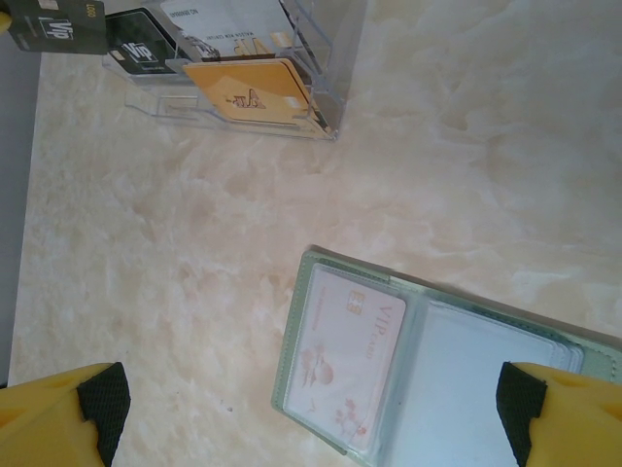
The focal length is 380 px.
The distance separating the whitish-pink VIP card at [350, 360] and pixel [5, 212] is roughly 58.6 cm.
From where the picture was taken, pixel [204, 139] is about 30.1 cm away.
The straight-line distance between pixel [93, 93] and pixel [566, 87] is 44.1 cm.
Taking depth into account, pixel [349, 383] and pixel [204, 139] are 21.1 cm apart.
